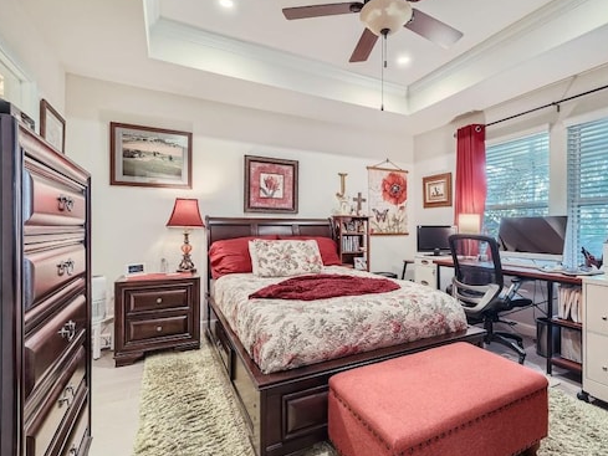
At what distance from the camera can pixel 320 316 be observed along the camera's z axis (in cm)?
182

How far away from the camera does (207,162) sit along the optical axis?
12.5 feet

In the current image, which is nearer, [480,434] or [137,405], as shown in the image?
[480,434]

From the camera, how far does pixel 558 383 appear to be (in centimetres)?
228

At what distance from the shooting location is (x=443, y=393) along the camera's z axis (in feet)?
4.51

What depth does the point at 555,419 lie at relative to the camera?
184 cm

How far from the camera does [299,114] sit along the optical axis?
418cm

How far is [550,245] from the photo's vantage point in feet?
9.10

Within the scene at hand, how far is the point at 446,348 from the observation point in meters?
1.82

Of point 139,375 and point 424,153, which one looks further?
point 424,153

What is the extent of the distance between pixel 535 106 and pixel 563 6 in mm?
1141

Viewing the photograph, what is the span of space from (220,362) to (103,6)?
265cm

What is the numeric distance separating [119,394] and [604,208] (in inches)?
166

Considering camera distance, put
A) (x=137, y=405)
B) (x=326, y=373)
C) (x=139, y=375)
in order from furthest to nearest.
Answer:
(x=139, y=375) → (x=137, y=405) → (x=326, y=373)

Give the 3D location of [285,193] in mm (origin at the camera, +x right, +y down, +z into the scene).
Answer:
(-202, -427, 4134)

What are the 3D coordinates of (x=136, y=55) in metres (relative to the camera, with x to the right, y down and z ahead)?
(-1.37, -1.44, 2.95)

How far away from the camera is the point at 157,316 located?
3.11 meters

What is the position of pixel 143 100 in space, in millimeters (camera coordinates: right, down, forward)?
(-1604, -1307, 3609)

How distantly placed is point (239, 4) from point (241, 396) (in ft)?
9.25

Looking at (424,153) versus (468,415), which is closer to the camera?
(468,415)

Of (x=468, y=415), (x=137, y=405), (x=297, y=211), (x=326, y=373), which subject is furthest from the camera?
(x=297, y=211)

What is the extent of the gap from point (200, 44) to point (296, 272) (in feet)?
7.45

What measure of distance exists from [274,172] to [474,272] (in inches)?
98.2
